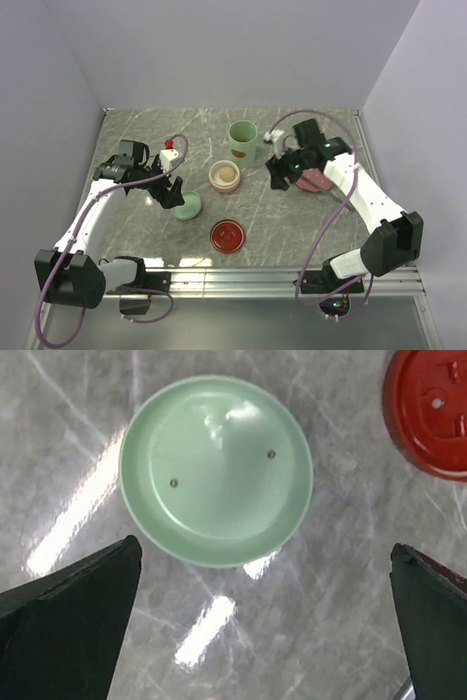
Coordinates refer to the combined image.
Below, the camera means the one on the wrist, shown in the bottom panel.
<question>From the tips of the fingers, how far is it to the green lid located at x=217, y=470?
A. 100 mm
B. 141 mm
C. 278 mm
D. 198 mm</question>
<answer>B. 141 mm</answer>
